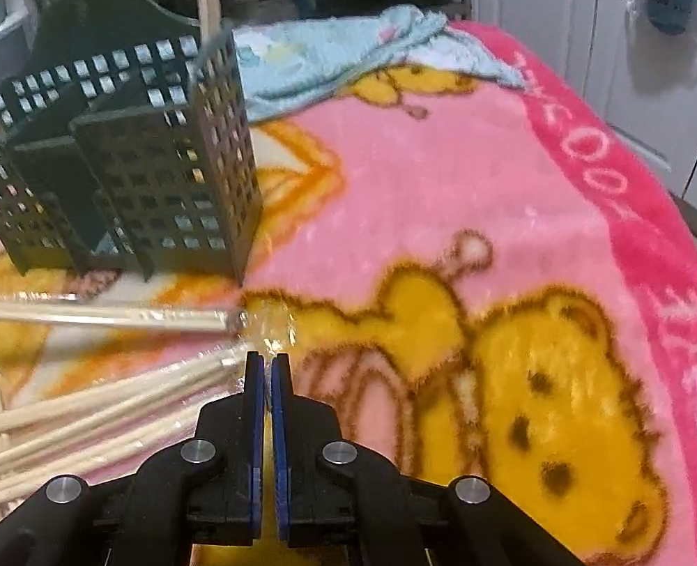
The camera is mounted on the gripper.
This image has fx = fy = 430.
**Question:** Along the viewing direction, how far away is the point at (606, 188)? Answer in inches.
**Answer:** 10.7 inches.

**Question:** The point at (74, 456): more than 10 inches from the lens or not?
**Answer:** No.

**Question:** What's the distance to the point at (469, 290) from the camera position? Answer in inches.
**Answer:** 8.6 inches.

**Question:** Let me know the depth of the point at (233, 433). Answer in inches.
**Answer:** 3.4 inches.

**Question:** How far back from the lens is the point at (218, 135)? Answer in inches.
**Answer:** 7.0 inches.

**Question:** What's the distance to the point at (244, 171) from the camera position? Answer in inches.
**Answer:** 8.9 inches.

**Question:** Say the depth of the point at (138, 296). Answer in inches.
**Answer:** 8.7 inches.

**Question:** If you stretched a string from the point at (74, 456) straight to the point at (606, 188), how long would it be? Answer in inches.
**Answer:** 14.4 inches.

